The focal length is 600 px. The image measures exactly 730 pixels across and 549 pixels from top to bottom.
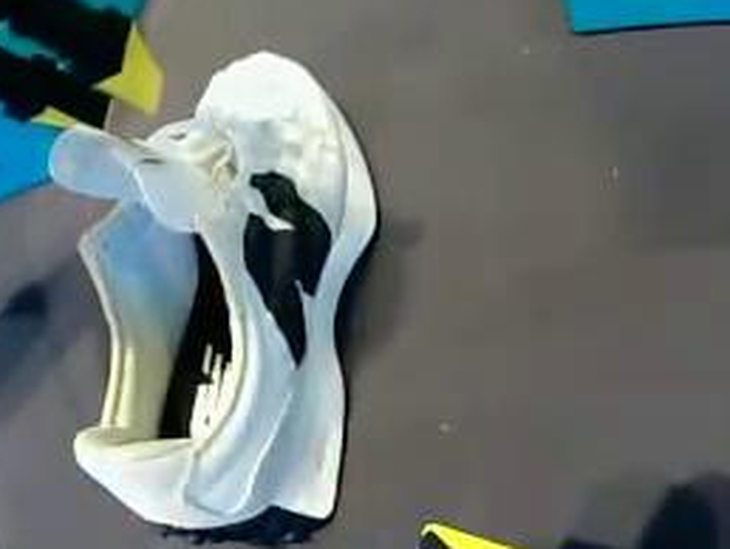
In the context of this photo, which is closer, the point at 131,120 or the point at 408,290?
the point at 408,290

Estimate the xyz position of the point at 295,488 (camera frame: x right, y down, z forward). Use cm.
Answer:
(-3.0, 10.0, 26.5)

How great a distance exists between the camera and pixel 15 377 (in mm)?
419

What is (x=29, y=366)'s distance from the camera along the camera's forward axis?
1.363 feet

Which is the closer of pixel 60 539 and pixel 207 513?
pixel 207 513

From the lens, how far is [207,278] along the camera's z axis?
0.315m

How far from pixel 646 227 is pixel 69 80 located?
10.99 inches

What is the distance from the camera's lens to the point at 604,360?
0.258 meters

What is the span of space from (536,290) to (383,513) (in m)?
0.130

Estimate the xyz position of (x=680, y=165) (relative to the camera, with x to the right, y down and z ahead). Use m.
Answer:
(0.168, -0.057, 0.277)

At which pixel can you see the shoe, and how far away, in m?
(239, 318), 0.240 m

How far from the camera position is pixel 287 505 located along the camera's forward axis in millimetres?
262

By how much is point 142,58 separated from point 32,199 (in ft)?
1.217

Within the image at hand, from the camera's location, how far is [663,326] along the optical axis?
9.94 inches

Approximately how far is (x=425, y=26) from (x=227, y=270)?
0.796 feet

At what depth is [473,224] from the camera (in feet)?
1.025

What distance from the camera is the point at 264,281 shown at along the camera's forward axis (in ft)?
0.861

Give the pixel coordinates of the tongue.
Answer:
[145,171]

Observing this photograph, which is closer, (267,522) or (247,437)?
(247,437)
